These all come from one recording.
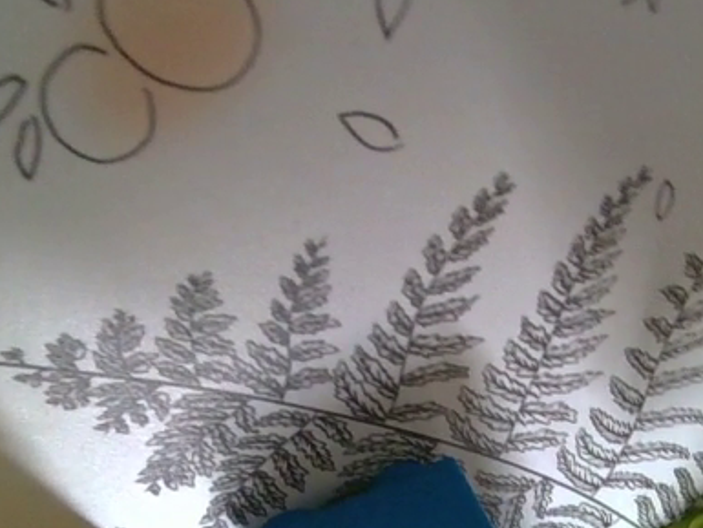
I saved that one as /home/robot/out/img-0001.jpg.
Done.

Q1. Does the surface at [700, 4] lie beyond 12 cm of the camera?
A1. No.

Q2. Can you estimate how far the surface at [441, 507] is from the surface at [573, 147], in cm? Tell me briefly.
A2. Close to 4.6 cm.

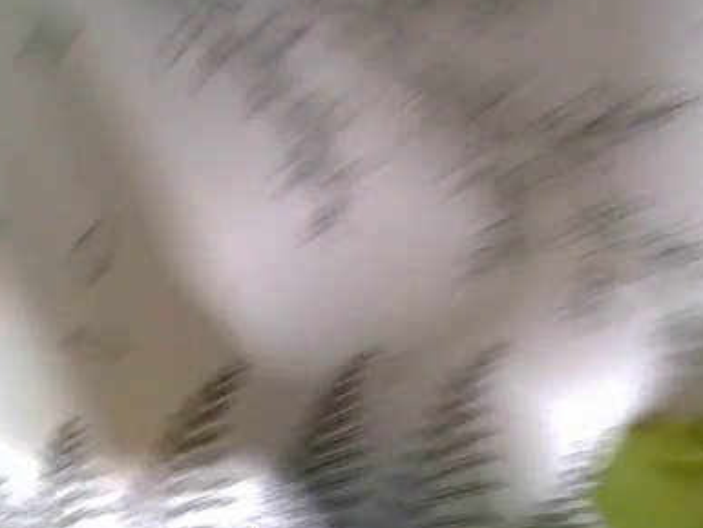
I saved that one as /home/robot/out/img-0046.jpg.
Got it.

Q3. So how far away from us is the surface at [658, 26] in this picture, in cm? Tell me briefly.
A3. Estimated at 8.1 cm.

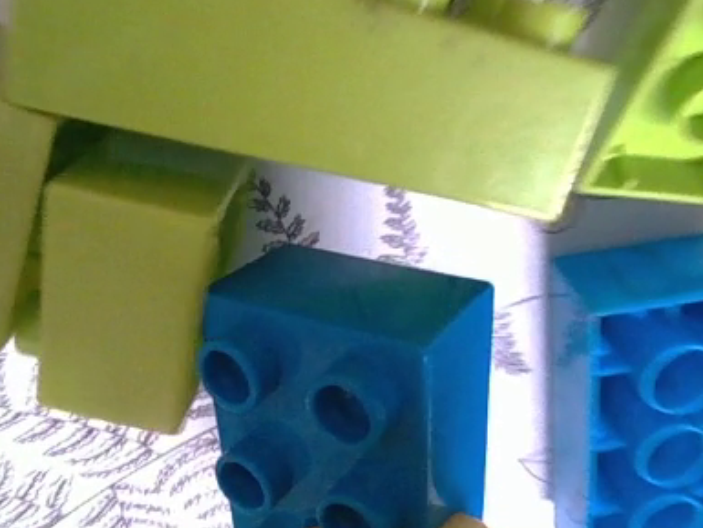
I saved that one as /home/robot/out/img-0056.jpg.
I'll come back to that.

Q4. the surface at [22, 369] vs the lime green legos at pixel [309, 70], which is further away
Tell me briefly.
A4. Farther: the surface at [22, 369]

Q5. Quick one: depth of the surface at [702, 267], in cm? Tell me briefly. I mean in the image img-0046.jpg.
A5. Depth: 10.5 cm.

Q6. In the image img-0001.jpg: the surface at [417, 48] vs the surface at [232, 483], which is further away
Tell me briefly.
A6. The surface at [232, 483] is farther.

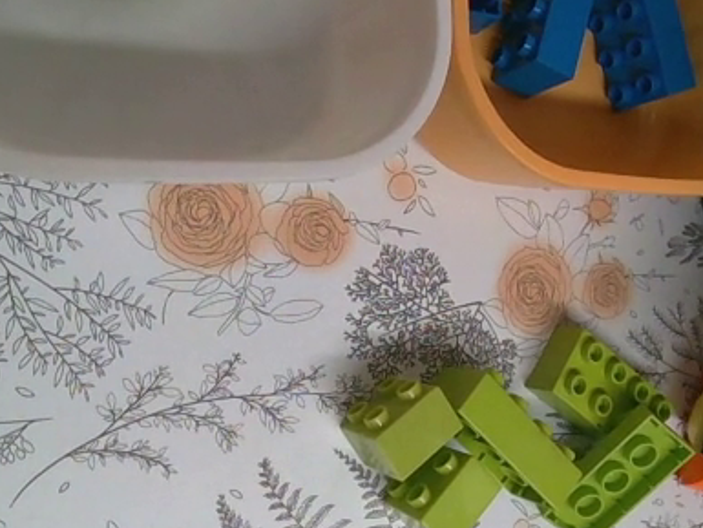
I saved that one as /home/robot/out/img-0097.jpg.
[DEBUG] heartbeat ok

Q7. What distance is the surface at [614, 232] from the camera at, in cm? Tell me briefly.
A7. Its depth is about 33.3 cm.

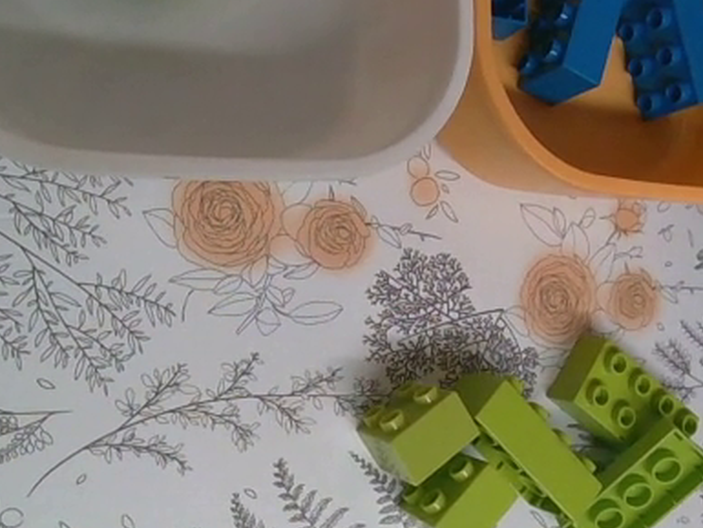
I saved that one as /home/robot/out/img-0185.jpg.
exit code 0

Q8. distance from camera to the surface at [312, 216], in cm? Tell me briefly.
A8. Depth: 27.1 cm.

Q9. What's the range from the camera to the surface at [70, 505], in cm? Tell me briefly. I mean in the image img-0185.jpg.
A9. Looks like 23.3 cm.

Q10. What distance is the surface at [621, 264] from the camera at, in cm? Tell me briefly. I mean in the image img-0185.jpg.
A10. The surface at [621, 264] sits about 32.2 cm away.

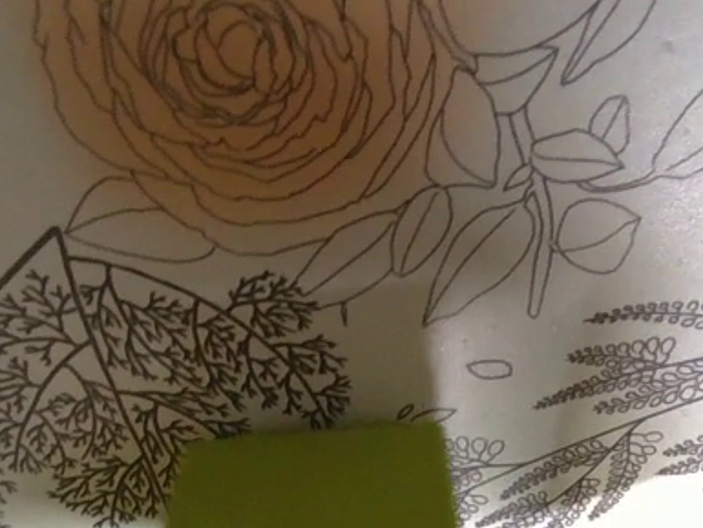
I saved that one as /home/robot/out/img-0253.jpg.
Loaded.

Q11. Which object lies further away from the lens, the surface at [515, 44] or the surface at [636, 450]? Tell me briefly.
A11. The surface at [636, 450] is further.

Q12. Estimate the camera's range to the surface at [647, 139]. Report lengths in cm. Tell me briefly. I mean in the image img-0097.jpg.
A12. About 33.0 cm.

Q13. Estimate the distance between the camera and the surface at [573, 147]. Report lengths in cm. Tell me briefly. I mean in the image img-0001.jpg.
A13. I'd estimate 7.6 cm.

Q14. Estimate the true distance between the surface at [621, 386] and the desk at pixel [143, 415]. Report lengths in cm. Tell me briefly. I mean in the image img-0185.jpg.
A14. Best guess: 19.2 cm.

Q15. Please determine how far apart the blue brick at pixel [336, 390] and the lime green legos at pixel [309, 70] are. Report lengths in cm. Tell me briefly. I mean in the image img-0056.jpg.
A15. About 3.6 cm apart.

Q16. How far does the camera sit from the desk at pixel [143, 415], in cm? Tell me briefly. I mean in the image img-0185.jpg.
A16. Estimated at 24.4 cm.

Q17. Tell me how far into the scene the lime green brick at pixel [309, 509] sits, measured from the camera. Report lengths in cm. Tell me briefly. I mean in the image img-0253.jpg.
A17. Around 7.6 cm.

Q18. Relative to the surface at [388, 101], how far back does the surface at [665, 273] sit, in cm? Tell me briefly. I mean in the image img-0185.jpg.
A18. by 7.9 cm

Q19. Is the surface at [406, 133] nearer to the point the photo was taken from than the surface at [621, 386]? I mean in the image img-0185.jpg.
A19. Yes.

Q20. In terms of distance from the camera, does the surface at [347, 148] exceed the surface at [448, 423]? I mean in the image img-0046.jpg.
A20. No.

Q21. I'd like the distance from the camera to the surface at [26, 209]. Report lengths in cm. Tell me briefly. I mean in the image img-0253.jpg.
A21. The depth is 7.7 cm.

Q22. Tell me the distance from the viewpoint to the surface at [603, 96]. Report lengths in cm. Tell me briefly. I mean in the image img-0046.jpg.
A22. I'd say 8.4 cm.

